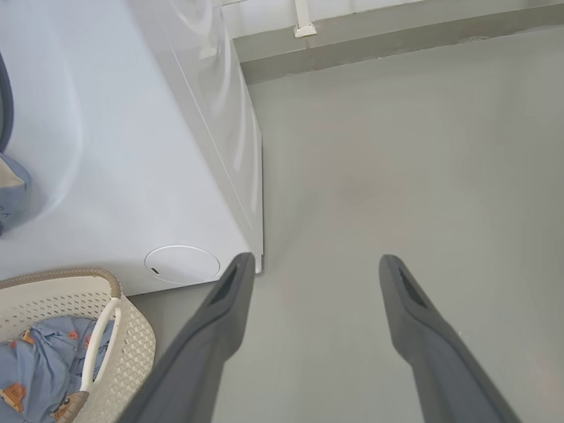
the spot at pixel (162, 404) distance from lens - 0.05m
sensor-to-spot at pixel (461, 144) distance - 0.63m
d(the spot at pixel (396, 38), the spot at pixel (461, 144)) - 0.44m
